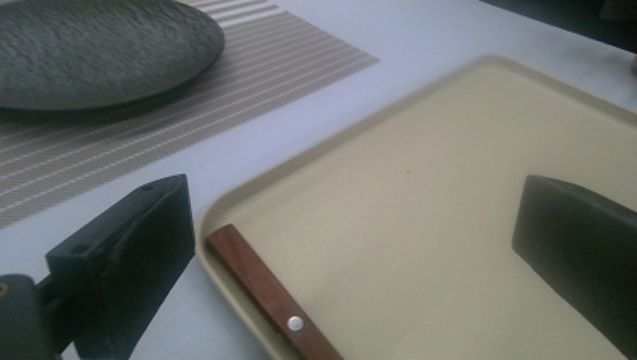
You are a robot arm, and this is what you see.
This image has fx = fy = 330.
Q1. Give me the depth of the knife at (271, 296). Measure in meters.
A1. 0.145 meters

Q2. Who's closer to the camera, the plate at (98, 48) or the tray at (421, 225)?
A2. The tray

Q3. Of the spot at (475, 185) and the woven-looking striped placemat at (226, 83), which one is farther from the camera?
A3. The woven-looking striped placemat at (226, 83)

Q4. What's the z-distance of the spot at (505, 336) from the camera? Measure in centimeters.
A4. 15.9 centimeters

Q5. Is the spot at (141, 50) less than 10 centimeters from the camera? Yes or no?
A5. No

